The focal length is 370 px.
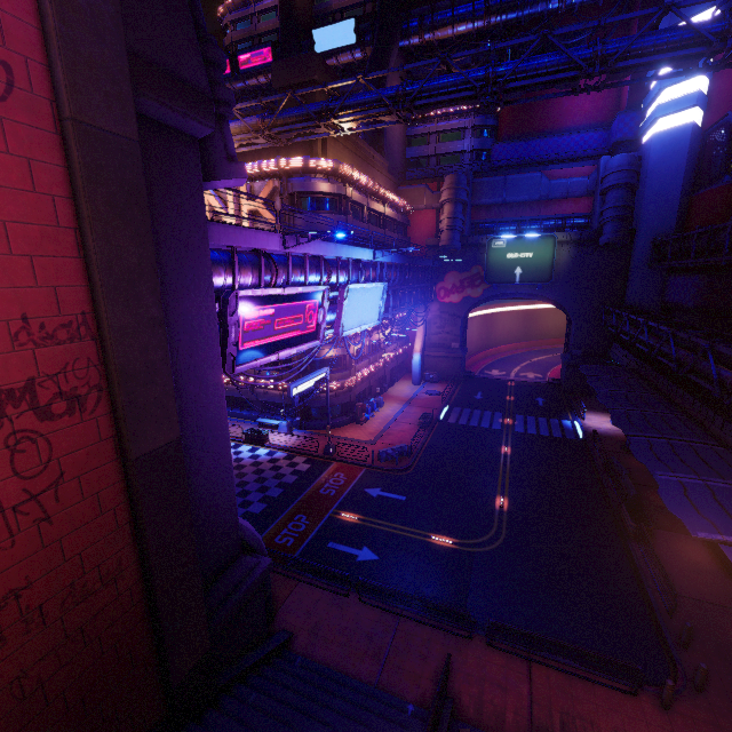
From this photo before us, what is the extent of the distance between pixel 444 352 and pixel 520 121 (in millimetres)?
33041

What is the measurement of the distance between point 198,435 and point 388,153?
160 feet

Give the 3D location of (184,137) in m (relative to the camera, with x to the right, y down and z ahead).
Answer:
(-4.68, -5.89, 9.45)

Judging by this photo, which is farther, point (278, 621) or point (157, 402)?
point (278, 621)

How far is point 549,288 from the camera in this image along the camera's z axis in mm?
43500

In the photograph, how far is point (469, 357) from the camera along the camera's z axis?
58906 mm

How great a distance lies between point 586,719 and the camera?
1182 centimetres

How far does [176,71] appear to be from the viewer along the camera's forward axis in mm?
9375

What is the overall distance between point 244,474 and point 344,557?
1162 centimetres

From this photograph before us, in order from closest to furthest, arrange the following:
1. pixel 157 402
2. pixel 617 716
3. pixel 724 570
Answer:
pixel 157 402
pixel 617 716
pixel 724 570

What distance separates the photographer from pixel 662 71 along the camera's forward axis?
36.4 meters

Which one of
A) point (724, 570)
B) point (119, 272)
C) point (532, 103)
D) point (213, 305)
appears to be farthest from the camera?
point (532, 103)

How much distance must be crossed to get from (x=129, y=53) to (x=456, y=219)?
130 ft

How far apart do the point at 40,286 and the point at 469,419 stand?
3559 cm

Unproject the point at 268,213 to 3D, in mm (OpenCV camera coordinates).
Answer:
(-7778, -12144, 29109)

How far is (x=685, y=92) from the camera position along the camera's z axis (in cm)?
3409

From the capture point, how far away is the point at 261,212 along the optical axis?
96.2 ft

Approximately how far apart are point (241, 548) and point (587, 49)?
27429 mm

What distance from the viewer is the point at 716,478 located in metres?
15.2

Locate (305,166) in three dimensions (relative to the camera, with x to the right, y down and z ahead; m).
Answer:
(-4.70, -15.62, 28.64)

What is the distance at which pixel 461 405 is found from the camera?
41.2 metres

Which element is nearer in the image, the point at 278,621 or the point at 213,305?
the point at 213,305

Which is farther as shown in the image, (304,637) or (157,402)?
(304,637)
